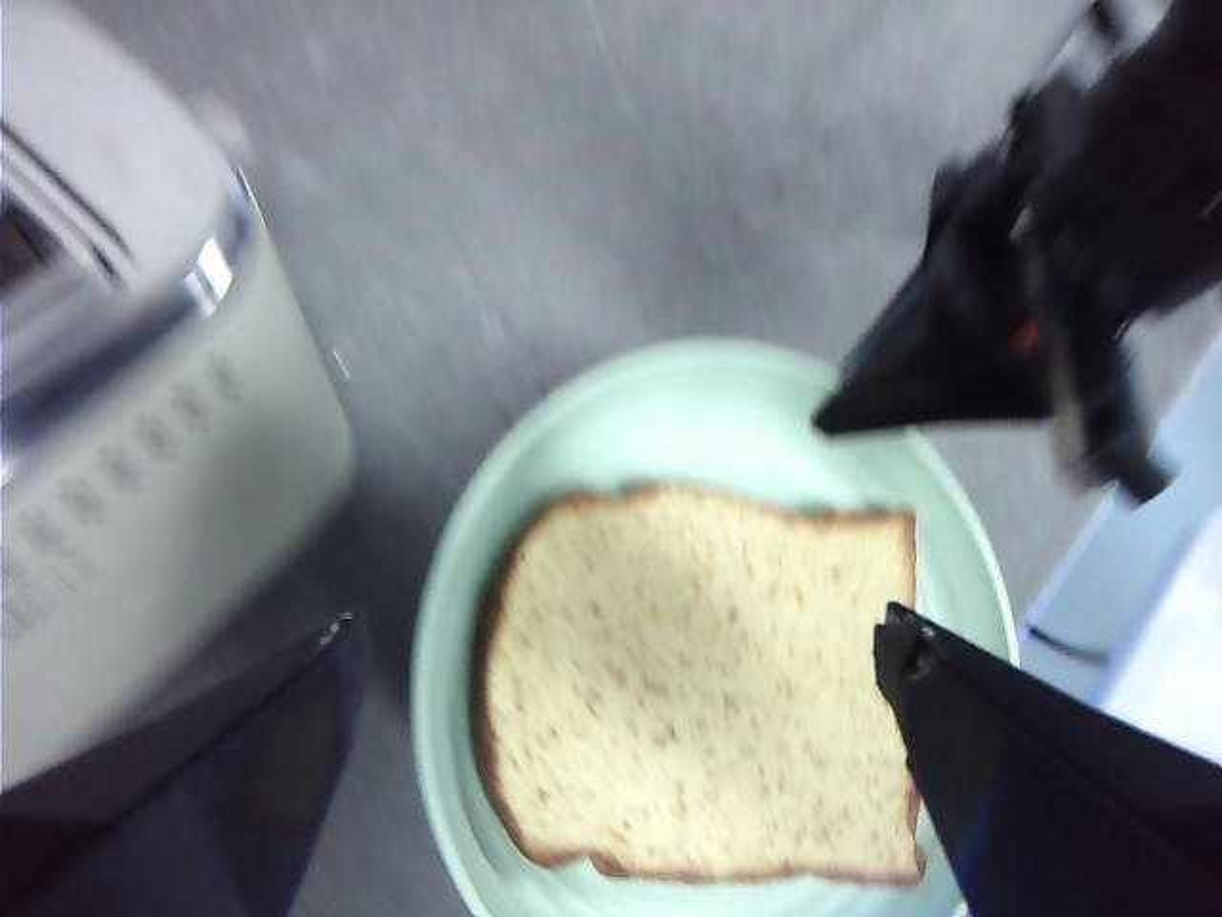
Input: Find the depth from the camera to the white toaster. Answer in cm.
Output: 26.8
